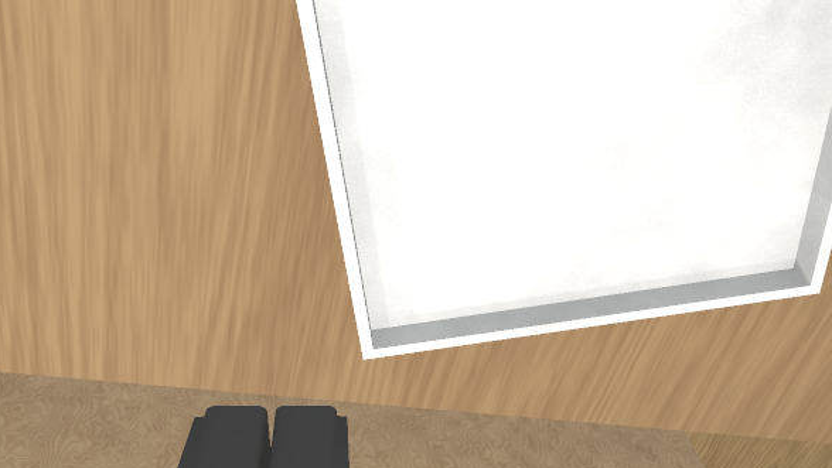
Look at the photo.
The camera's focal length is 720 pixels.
<question>How big is the sideways gap from the hand to the tray @ (570, 160), and which way, in inches?</question>
<answer>right 3.4</answer>
<question>if the hand moves 10 inches straight ahead, does it still fall short of the tray @ (570, 160)
Reply YES or NO.</question>
<answer>NO</answer>
<question>The point at (197, 6) on the left side of the tool? Reply YES or NO.</question>
<answer>YES</answer>
